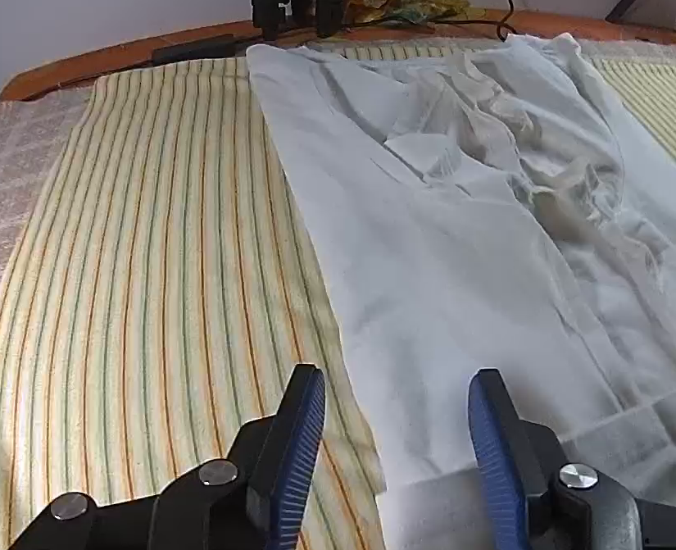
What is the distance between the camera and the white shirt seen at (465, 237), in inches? 8.7in
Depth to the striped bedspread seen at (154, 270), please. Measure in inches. 9.0in
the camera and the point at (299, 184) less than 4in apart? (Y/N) N
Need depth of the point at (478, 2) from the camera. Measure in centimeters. 44.6cm
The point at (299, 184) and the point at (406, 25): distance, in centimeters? 24.3cm
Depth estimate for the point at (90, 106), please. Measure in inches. 12.6in
